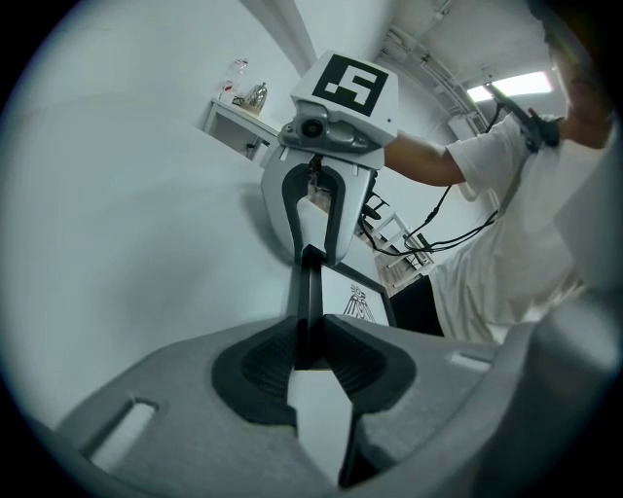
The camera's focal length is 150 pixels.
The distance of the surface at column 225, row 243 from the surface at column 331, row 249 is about 0.10m.
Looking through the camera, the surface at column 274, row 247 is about 0.17m away.
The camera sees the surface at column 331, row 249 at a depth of 0.12m.
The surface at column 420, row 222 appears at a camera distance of 3.06m.
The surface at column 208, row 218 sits 0.14m from the camera.
